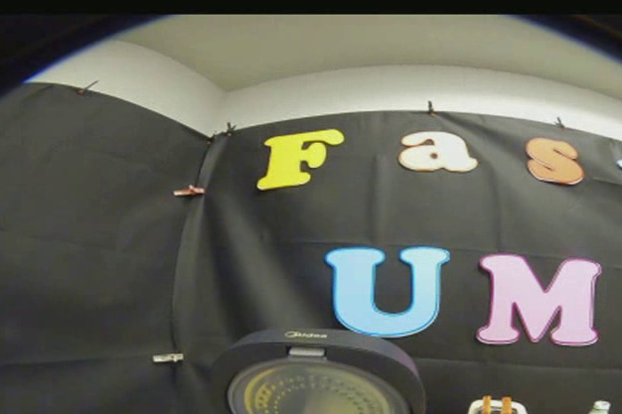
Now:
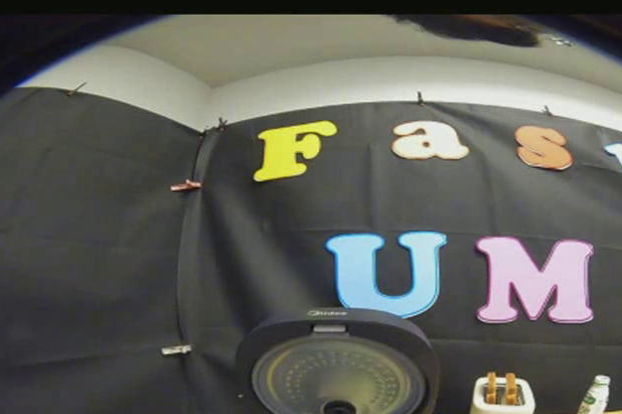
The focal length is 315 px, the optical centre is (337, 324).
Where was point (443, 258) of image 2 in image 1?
[445, 275]
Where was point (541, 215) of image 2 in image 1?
[548, 232]
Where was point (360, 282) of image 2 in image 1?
[357, 298]
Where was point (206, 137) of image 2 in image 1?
[213, 142]
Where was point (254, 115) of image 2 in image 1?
[263, 121]
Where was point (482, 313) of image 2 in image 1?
[482, 333]
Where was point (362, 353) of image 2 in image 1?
[342, 378]
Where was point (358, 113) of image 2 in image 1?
[366, 122]
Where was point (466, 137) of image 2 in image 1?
[475, 149]
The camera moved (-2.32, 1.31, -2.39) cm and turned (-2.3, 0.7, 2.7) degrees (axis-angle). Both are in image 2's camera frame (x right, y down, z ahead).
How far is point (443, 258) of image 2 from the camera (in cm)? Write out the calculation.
Same point in image 1: (445, 275)
Lens distortion: too large to triangulate
Depth ≈ 82.4 cm
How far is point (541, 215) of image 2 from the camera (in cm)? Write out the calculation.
Same point in image 1: (548, 232)
Lens distortion: too large to triangulate
Depth ≈ 71.3 cm
